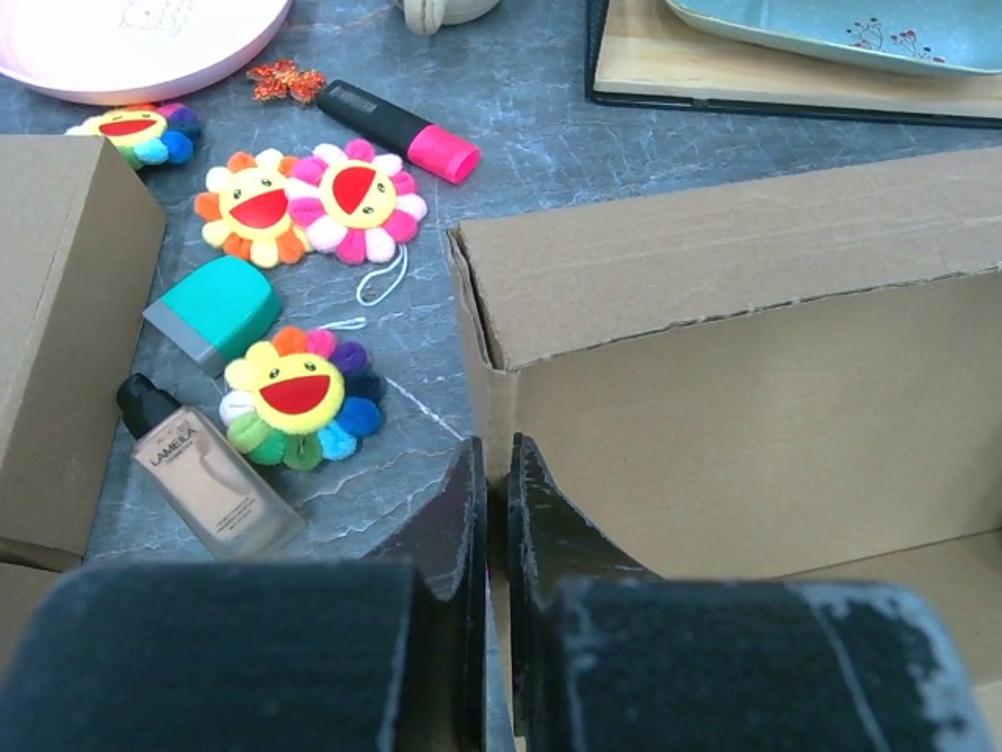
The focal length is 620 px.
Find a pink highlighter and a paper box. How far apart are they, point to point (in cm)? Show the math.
Pink highlighter: pixel (404, 133), depth ≈ 34.5 cm
Paper box: pixel (82, 223), depth ≈ 25.9 cm
Gap across the image ≈ 14.3 cm
Depth gap = 34.5 - 25.9 = 8.6 cm
Total distance = √(gap across the image² + depth gap²) = √(14.3² + 8.6²) = 16.7 cm
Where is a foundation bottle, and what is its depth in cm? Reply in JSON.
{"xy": [235, 513], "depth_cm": 24.1}
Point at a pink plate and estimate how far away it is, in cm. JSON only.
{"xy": [79, 50], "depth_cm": 37.7}
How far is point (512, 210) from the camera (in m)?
0.344
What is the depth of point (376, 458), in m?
0.282
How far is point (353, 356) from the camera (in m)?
0.291
